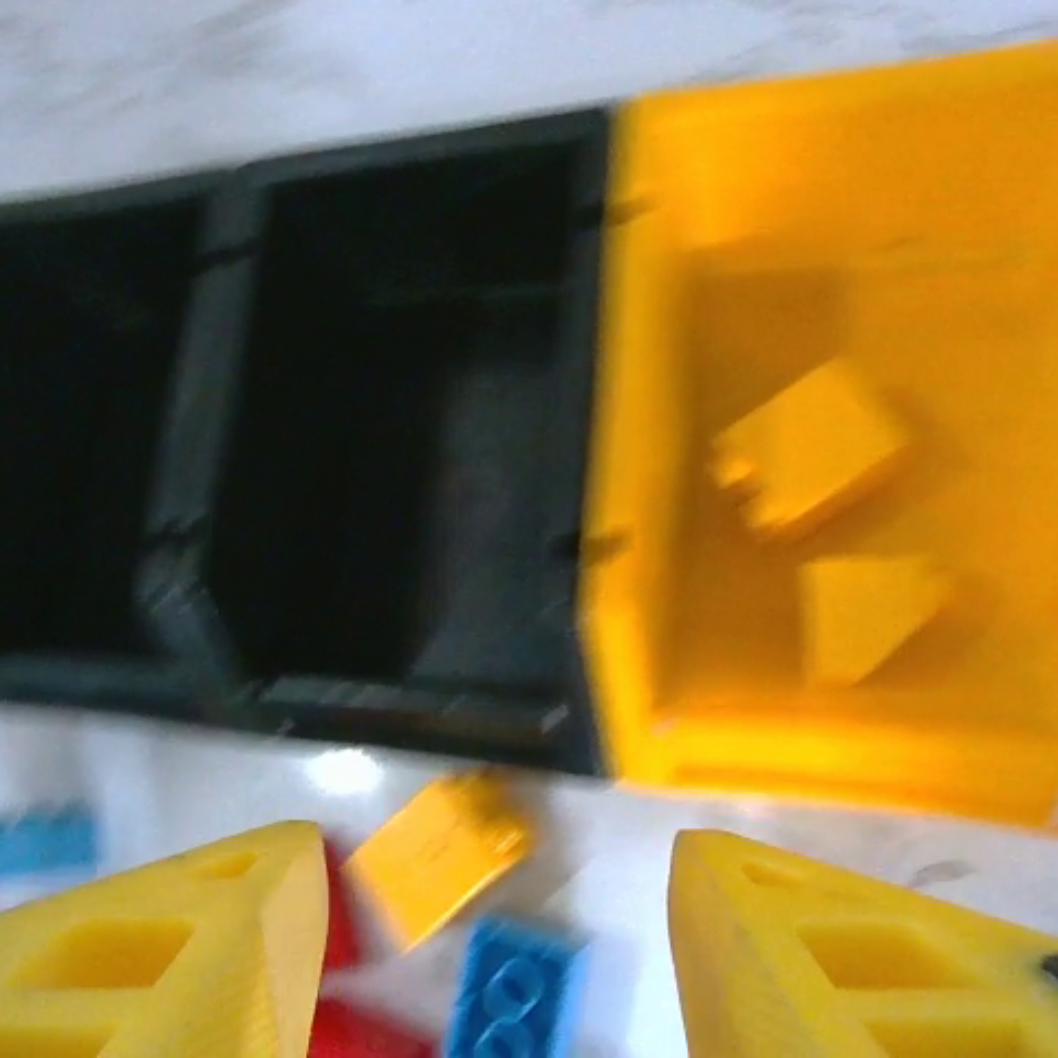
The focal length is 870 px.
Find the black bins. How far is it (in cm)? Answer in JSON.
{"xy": [417, 488], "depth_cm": 31.1}
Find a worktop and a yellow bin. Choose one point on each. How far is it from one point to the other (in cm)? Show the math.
Worktop: pixel (618, 878), depth ≈ 26.0 cm
Yellow bin: pixel (1023, 331), depth ≈ 25.6 cm
Offset across the image ≈ 20.3 cm
Depth offset = 26.0 - 25.6 = 0.4 cm
Distance = √(offset across the image² + depth offset²) = √(20.3² + 0.4²) = 20.3 cm
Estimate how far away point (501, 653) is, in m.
0.286
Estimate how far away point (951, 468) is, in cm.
25.4
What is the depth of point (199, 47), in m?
0.413
